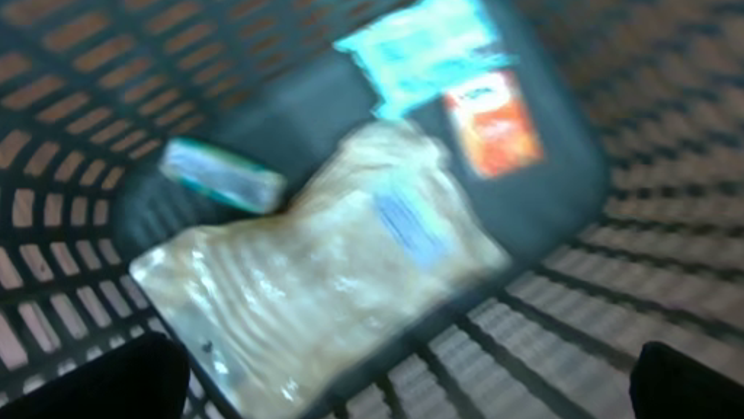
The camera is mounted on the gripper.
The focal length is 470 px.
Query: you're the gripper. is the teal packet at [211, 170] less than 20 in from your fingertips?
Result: yes
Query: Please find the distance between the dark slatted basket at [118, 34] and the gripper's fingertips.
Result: 212 mm
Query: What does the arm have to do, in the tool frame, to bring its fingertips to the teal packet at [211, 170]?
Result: left: 126 mm / down: 48 mm / forward: 209 mm
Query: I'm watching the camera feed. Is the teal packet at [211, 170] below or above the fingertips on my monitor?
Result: above
